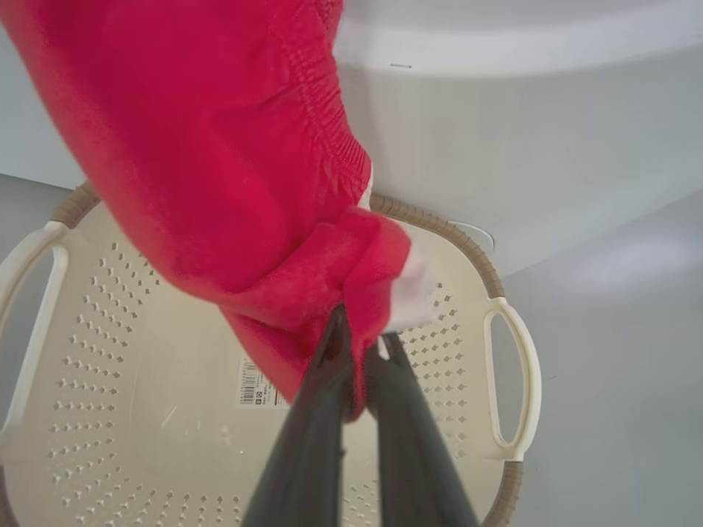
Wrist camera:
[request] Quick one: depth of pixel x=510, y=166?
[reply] 22.2 centimetres
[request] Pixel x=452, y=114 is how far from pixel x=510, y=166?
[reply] 6.0 centimetres
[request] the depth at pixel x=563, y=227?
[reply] 28.4 centimetres
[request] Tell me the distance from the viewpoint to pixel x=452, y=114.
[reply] 18.9 centimetres
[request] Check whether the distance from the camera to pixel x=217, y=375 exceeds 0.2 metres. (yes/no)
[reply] yes
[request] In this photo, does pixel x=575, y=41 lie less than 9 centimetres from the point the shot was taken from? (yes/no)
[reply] no
